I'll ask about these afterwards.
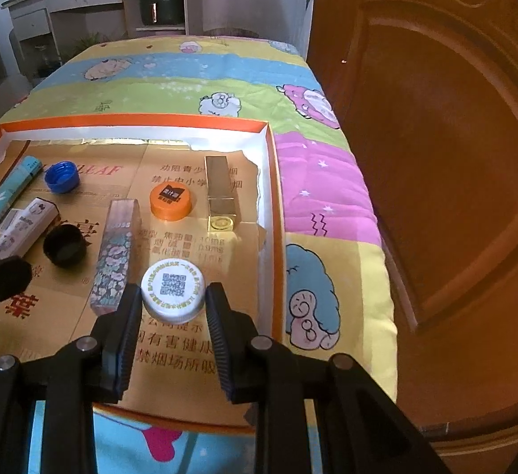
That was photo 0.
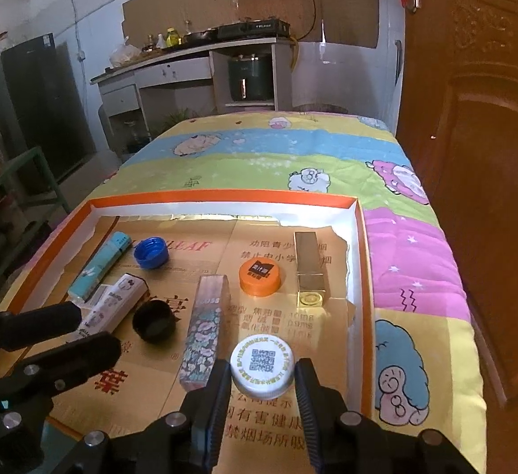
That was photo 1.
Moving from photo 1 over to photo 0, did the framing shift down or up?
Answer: down
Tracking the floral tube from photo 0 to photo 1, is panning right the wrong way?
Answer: no
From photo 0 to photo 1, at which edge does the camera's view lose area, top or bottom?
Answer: bottom
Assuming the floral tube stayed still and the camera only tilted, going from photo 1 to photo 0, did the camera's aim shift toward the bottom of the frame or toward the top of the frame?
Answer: toward the bottom of the frame
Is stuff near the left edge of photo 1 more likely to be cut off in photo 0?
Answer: yes
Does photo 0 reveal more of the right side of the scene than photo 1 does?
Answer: yes
